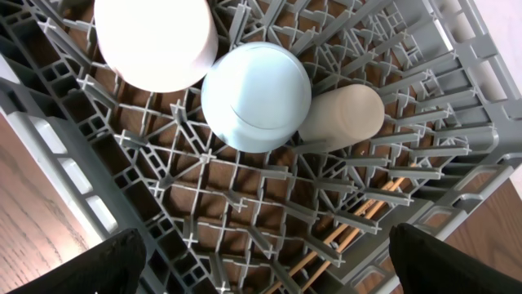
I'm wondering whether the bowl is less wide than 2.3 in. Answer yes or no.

No.

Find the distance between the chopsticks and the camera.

13.7 in.

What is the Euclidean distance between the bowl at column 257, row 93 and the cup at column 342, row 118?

3.5 in.

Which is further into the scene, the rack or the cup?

The rack.

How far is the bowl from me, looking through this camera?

9.9 in.

